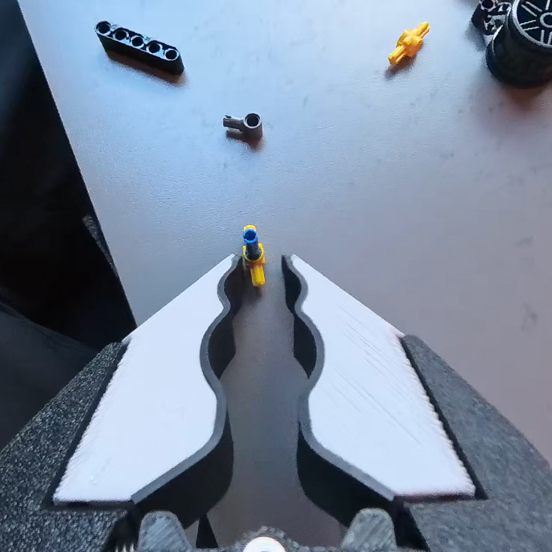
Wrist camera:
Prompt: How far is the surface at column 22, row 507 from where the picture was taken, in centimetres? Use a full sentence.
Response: From the viewpoint of this photo, the surface at column 22, row 507 is 5.8 cm away.

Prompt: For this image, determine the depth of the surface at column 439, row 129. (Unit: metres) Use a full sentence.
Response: The surface at column 439, row 129 appears at a camera distance of 0.172 m.

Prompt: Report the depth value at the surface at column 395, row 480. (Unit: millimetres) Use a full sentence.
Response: Seen from the camera, the surface at column 395, row 480 lies at a depth of 64 mm.

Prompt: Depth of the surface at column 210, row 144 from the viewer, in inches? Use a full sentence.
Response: In this image, the depth of the surface at column 210, row 144 is roughly 6.7 in.

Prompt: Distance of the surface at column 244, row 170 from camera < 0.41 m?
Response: Yep.

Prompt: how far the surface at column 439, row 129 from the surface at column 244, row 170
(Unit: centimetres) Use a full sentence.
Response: The distance separating the surface at column 439, row 129 and the surface at column 244, row 170 is roughly 8.2 cm.

